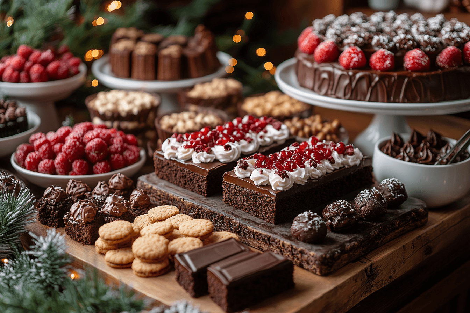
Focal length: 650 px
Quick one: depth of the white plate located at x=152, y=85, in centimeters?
109.3 cm
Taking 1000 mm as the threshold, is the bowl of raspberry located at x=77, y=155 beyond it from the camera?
Nope
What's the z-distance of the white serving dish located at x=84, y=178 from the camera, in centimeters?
82.7 cm
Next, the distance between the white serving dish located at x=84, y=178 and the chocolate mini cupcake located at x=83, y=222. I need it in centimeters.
12.0 cm
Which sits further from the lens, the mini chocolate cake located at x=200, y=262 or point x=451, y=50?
Point x=451, y=50
